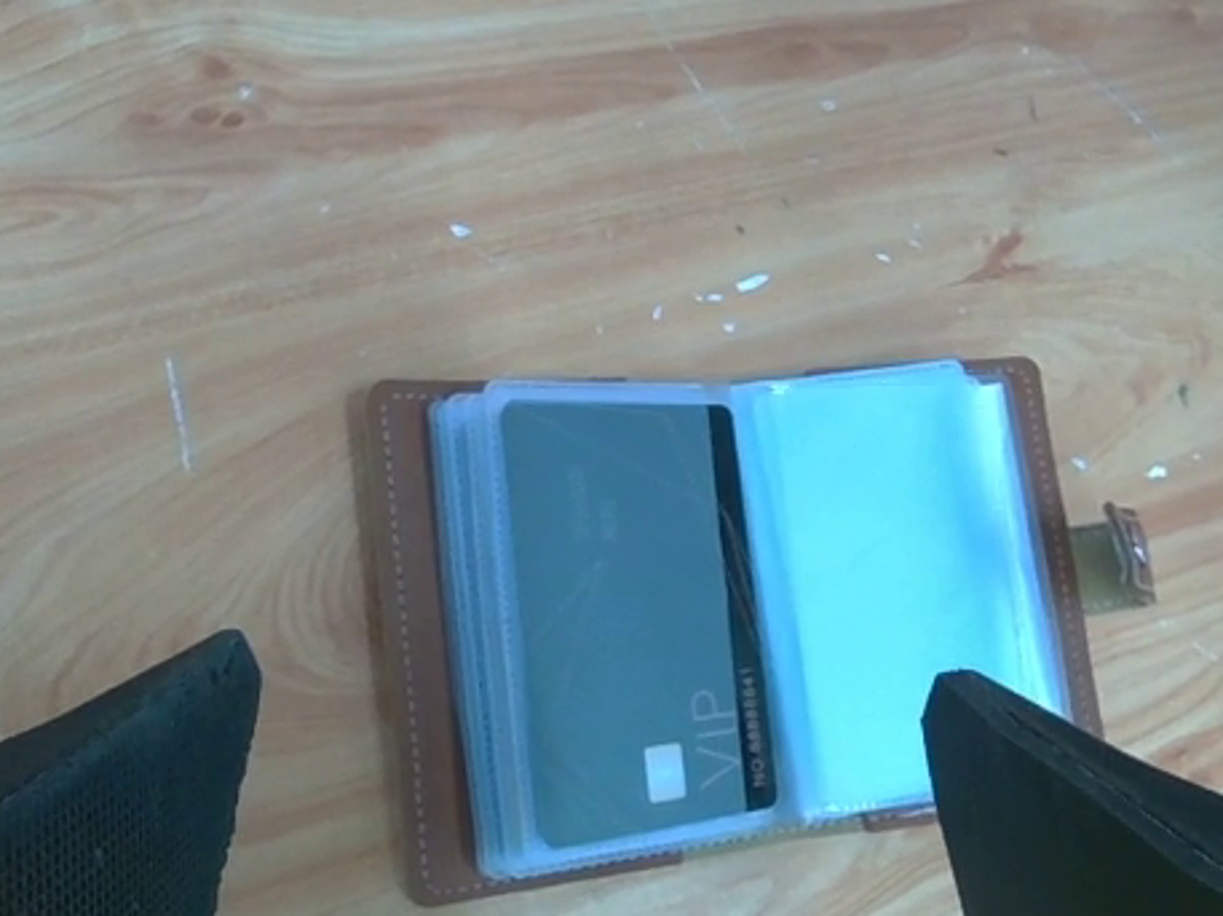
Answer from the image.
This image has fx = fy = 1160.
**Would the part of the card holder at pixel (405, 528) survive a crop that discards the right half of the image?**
Yes.

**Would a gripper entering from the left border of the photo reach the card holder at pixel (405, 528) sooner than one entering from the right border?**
Yes.

